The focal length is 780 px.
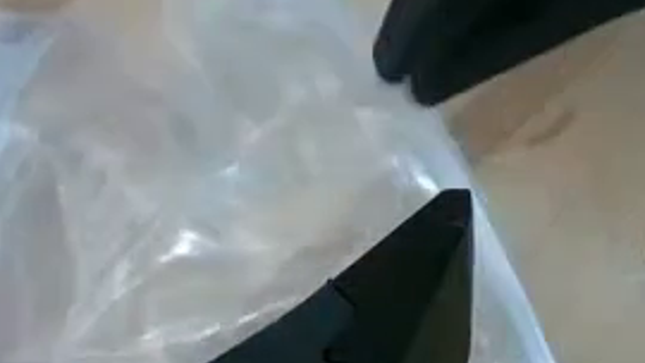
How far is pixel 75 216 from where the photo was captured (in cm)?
21.2

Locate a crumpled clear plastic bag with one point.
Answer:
(185, 204)

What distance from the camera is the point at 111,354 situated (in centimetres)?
20.4

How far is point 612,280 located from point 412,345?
13.7 centimetres

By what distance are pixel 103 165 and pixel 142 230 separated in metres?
0.020

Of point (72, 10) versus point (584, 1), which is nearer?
point (584, 1)

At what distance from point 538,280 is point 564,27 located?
7.5 cm

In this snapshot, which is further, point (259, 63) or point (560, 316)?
point (259, 63)

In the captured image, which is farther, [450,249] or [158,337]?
[158,337]

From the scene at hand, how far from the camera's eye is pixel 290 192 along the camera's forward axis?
20.5 cm

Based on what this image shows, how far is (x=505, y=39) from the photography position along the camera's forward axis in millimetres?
144

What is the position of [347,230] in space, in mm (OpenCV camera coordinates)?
(7, 12, 201)

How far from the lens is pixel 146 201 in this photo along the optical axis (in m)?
0.210

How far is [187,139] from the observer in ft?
0.694

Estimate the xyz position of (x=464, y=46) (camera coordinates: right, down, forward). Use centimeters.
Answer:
(2.7, -2.6, 14.6)

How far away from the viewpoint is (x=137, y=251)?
0.683 feet

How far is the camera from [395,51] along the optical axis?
0.148m
